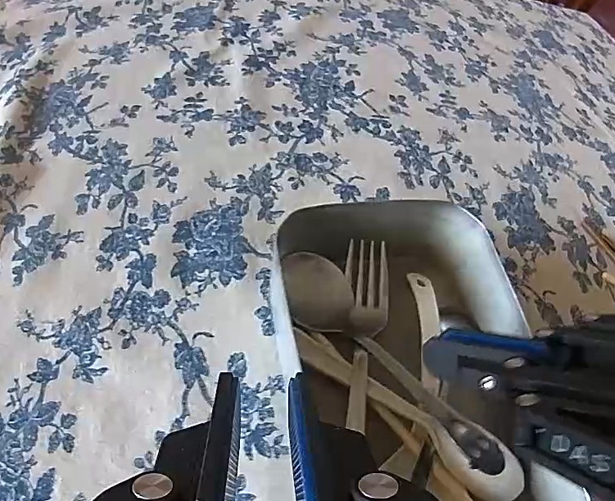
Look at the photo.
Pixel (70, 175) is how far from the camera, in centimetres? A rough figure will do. ~33 centimetres
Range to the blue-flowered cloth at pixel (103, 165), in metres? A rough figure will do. ~0.34 metres
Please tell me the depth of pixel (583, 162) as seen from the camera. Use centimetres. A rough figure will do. ~43 centimetres
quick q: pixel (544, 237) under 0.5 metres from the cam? yes
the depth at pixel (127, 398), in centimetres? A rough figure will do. ~24 centimetres
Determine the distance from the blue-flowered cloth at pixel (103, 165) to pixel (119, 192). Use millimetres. ~35 millimetres
